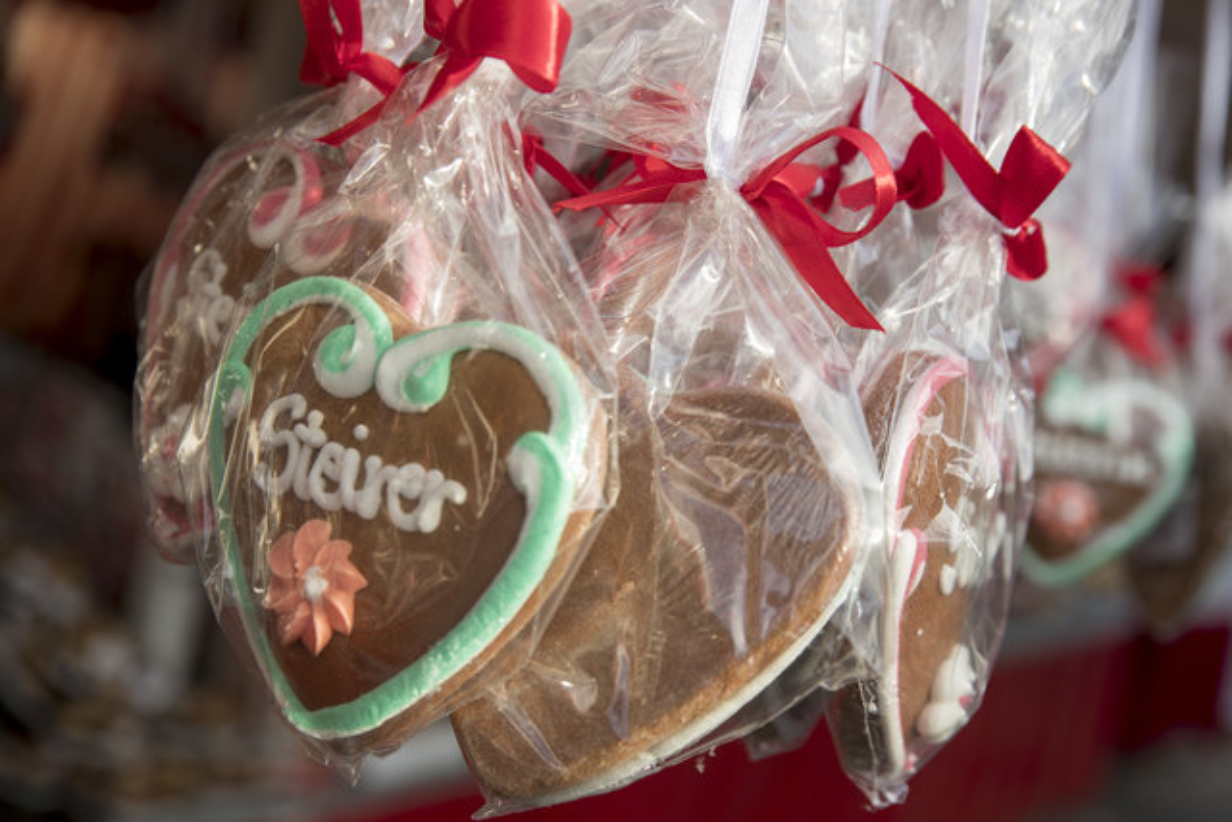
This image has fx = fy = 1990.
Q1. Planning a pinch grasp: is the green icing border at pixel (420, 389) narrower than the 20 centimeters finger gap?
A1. yes

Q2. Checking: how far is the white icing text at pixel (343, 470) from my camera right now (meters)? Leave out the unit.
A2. 0.494

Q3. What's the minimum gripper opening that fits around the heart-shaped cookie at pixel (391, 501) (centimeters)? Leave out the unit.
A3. 11.0

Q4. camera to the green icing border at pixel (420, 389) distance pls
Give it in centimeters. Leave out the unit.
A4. 49.1

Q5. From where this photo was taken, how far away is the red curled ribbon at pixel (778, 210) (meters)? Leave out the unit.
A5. 0.535

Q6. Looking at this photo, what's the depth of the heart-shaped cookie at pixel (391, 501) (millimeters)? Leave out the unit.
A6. 489

